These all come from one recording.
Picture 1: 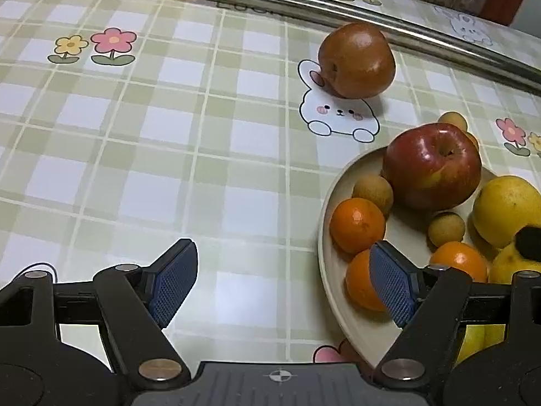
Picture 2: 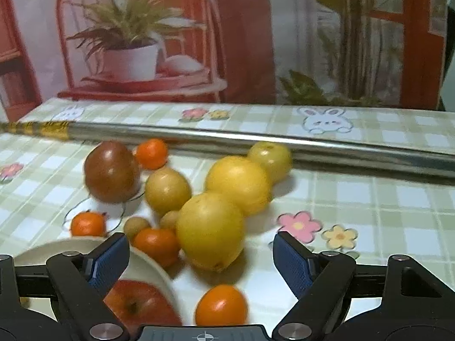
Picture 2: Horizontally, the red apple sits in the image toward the left.
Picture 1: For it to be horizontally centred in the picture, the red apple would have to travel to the left.
